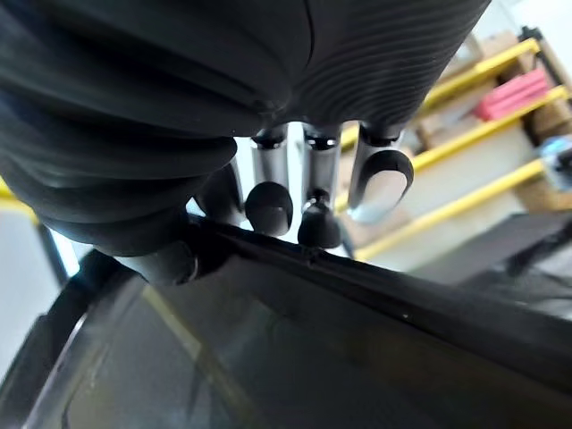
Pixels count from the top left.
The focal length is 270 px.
Could you estimate how far the point at (x=248, y=350) is from the camera?
approximately 84 millimeters
Compute the depth of the point at (x=141, y=361) in camera coordinates.
approximately 110 millimeters
Tell me how far into the scene the point at (x=12, y=363) sits, measured from the camera.
approximately 123 millimeters
Based on this photo, what's the distance between the point at (x=384, y=297) and the point at (x=238, y=300)?
approximately 49 millimeters
Can you tell how far the point at (x=312, y=298) is from the camera?
approximately 74 millimeters
When you look at this photo, can you tell me which of the two, the point at (x=384, y=297) or the point at (x=238, y=300), is positioned farther away from the camera that took it?
the point at (x=238, y=300)
Along the viewing direction, how far away is the point at (x=172, y=342)?
approximately 101 millimeters
